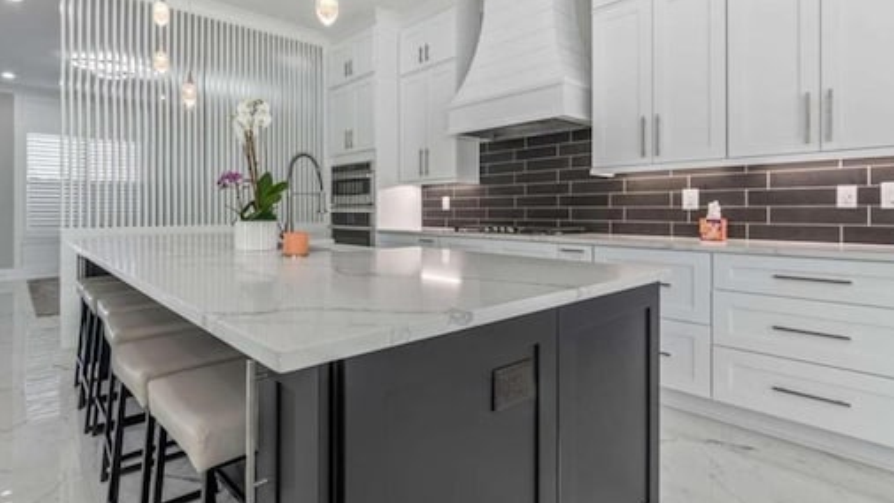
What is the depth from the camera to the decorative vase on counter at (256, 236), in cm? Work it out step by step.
Edge pixels: (233, 236), (279, 236)
True size across the view: about 20.1 cm
Size in the image = 279 - 233 = 46 px
Focal length: about 480 px
Distance = focal length * true size / size in the image = 480 * 20.1 / 46 = 209.7 cm
